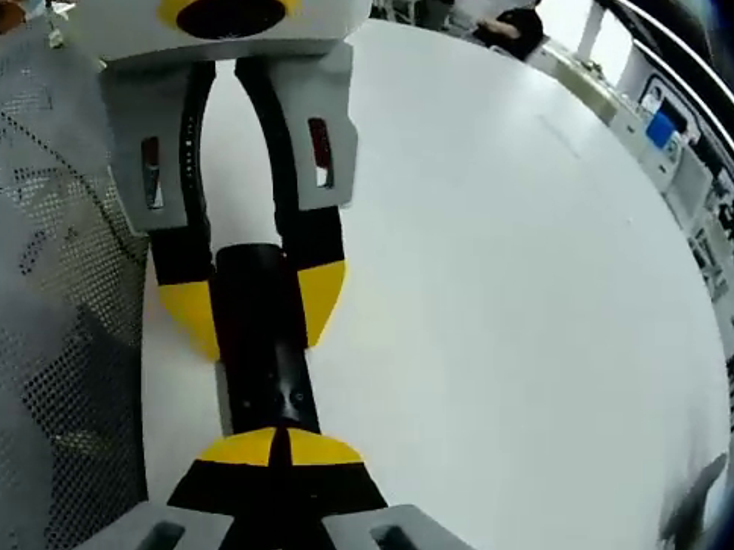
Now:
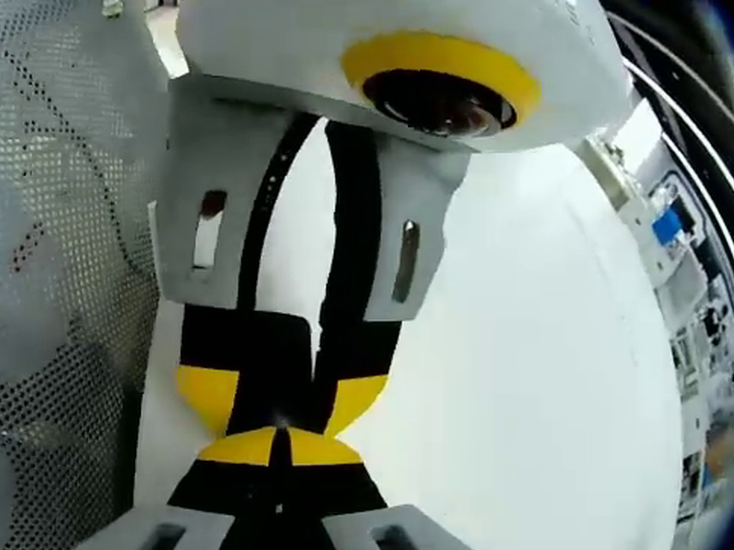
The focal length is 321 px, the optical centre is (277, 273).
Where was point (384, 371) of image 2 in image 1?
[339, 257]
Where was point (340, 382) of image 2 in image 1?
[300, 273]
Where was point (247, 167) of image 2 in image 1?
[167, 114]
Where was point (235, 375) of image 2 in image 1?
[205, 284]
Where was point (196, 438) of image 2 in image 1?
[195, 372]
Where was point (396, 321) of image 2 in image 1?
[332, 207]
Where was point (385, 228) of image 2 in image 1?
[292, 129]
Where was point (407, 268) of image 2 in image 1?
[325, 158]
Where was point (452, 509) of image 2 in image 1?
[473, 414]
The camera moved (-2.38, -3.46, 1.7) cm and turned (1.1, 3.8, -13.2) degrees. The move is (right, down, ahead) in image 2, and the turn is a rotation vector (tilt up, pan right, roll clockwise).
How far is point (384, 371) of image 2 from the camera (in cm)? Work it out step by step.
In image 1: (339, 257)
Lens distortion: too large to triangulate
Depth by eye ≈ 11.0 cm
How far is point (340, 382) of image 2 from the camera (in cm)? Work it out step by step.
In image 1: (300, 273)
Lens distortion: small
Corrected for the turn = (300, 273) rotated by (-1.1, -3.8, 13.2) degrees = (278, 282)
Parallax in y = 282 - 382 = -100 px
Pixels from centre = 282 - 273 = 9 px
Depth = (focal length · move down - pixels from centre · move ahead) / parallax = (321 · (-3.46) - 9 · 1.7) / (-100) = (-1110.66 - 15.3) / (-100) = -1125.96 / (-100) = 11.3 cm
